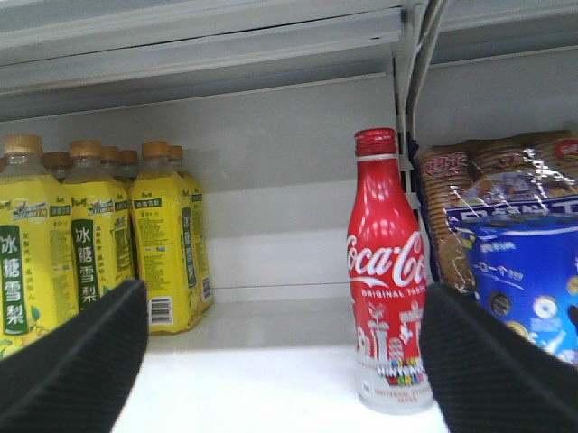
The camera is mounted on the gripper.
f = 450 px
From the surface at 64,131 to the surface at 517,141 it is 57.9 centimetres.
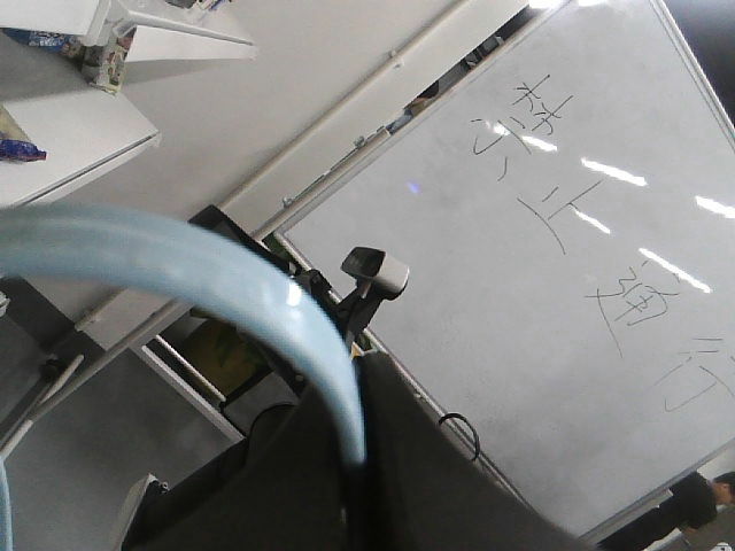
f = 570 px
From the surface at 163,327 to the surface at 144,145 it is 39.3 centimetres.
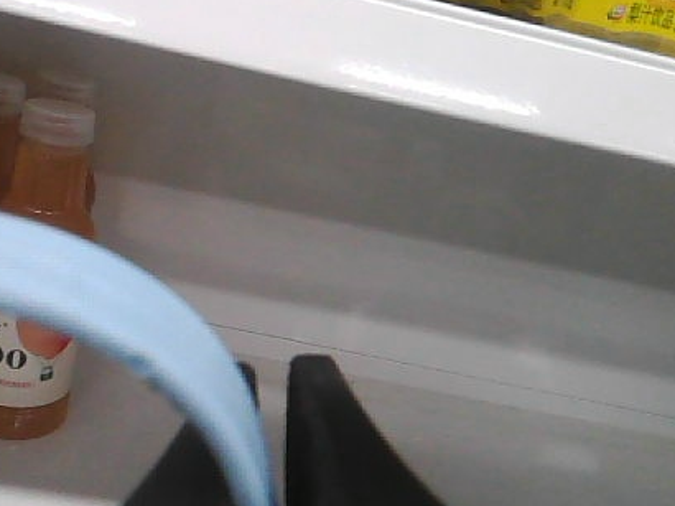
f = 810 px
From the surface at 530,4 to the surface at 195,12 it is 20.7 centimetres.
